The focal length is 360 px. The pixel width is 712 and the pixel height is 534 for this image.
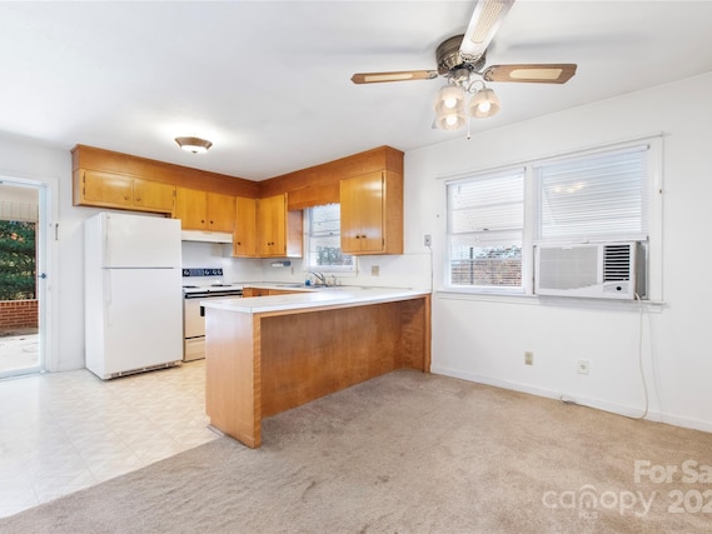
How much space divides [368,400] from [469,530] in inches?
59.7

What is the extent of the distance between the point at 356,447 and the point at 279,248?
10.8ft

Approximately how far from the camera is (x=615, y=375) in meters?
2.65

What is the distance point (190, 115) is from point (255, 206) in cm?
234

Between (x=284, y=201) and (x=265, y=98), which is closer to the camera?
(x=265, y=98)

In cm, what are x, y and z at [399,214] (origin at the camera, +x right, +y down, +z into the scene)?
(47, -56, 388)

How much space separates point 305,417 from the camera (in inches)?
104

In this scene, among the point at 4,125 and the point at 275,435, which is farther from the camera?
the point at 4,125

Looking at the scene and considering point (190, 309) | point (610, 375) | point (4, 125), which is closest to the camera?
point (610, 375)

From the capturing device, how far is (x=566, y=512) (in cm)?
158

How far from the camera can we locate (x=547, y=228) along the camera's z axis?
119 inches

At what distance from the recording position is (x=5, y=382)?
11.5ft

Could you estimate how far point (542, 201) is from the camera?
3038 millimetres

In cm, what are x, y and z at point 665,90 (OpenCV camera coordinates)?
(213, -122, 247)

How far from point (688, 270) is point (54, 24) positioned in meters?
4.00

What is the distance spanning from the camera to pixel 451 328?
11.7 ft

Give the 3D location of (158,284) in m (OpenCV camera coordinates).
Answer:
(-2.10, 0.19, 3.91)

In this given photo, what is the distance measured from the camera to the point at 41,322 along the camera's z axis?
385cm

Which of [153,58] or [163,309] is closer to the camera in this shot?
[153,58]

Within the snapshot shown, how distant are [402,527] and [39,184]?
456 centimetres

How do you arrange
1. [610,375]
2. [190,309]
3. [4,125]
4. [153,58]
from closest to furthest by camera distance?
[153,58]
[610,375]
[4,125]
[190,309]

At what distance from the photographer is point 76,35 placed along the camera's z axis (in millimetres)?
1983

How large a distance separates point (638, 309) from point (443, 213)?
1.78 meters
